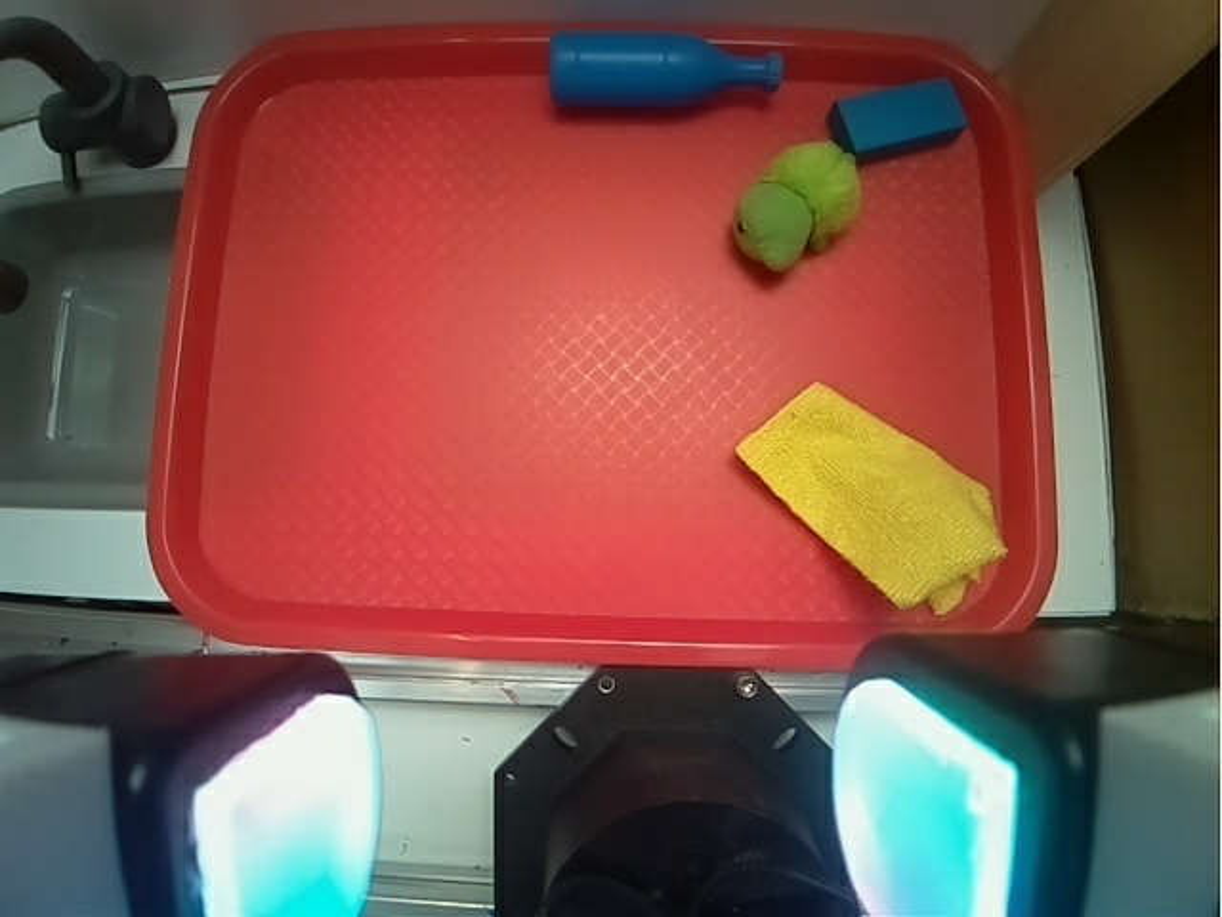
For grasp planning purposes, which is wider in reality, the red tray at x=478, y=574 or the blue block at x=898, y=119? The red tray
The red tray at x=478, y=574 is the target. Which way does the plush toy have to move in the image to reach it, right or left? Left
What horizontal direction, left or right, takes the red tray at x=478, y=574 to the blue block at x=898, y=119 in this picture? Right
